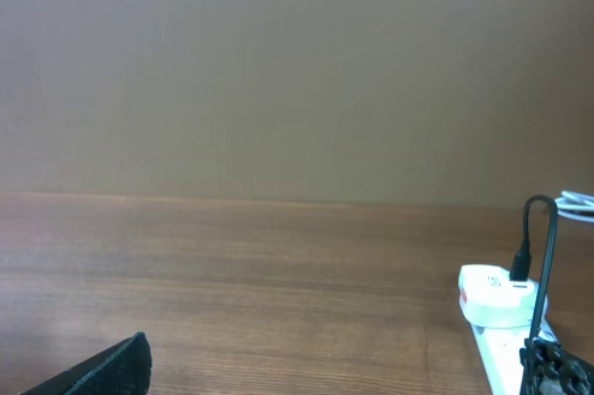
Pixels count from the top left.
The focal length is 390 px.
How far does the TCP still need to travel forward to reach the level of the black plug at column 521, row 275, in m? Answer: 0.223
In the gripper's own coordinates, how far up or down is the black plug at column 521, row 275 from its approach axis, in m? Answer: 0.122 down
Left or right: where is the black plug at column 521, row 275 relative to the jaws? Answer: right
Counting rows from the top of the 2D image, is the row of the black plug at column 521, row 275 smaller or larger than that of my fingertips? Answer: smaller
